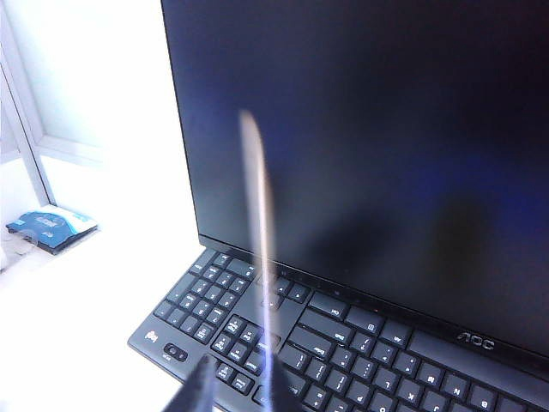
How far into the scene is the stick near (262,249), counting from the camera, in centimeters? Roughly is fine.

38

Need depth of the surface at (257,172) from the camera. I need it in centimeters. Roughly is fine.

33

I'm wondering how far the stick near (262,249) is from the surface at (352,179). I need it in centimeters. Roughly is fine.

14

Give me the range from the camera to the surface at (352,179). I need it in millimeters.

281

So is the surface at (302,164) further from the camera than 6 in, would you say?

Yes.

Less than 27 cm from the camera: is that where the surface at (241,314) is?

No.

